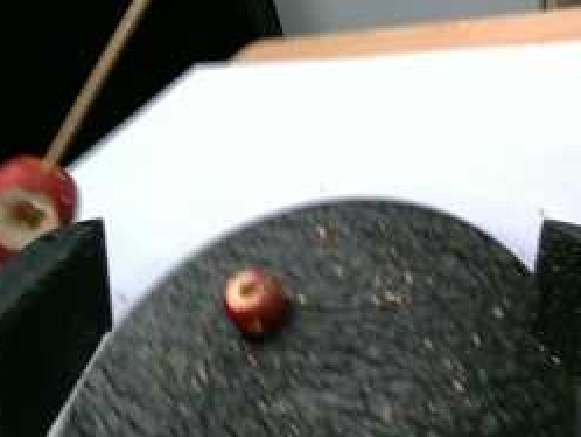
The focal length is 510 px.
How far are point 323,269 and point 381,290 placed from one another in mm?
35

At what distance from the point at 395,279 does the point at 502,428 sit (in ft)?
0.260

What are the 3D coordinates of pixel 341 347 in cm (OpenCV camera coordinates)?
(2.2, 5.4, 21.9)

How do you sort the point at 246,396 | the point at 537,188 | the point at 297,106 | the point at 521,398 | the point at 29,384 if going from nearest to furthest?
the point at 29,384 → the point at 521,398 → the point at 246,396 → the point at 537,188 → the point at 297,106

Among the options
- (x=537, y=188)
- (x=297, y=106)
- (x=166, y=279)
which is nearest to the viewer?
(x=537, y=188)

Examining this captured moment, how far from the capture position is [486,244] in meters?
0.212

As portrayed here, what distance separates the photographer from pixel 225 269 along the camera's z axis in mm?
275

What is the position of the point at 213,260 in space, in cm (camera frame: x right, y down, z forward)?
(-4.3, 2.3, 28.2)

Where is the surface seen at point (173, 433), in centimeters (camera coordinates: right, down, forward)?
(-5.0, 9.2, 21.8)

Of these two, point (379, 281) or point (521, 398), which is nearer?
point (521, 398)

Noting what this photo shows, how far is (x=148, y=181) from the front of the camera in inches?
17.52

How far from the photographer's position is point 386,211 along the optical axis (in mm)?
254

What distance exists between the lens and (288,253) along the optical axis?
0.267 metres

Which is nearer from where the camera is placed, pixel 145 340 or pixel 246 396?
pixel 246 396

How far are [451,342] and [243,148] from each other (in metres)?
0.266

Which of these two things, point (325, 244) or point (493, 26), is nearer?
point (325, 244)

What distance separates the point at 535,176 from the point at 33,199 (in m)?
0.231

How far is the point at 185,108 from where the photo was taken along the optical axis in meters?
0.553

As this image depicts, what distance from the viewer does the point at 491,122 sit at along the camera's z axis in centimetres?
30.8

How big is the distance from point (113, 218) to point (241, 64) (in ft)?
0.888

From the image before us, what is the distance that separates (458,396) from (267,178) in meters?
0.219

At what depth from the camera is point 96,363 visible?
251mm

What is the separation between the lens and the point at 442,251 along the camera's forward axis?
0.735 ft
